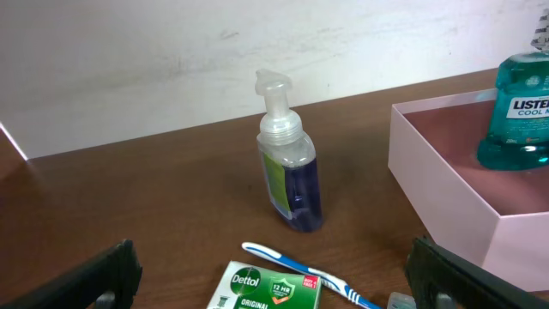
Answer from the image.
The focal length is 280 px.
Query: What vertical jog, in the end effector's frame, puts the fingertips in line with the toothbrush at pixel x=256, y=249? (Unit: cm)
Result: 14.8 centimeters down
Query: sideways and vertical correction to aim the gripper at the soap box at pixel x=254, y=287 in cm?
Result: 1.7 centimeters left, 13.2 centimeters down
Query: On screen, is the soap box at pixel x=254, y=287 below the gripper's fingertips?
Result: Yes
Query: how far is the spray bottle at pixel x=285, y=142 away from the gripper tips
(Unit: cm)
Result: 16.8 centimeters
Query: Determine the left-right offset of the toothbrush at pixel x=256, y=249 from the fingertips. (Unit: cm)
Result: 2.0 centimeters left
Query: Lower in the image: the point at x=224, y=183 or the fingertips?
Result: The fingertips
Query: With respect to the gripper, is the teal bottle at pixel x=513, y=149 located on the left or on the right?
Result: Right
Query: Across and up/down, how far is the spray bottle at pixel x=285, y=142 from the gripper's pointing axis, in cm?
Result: 0.9 centimeters right, 3.0 centimeters down
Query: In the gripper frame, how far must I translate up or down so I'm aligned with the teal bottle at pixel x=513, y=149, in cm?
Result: 6.4 centimeters down
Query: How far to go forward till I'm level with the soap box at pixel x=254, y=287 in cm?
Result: 9.1 centimeters
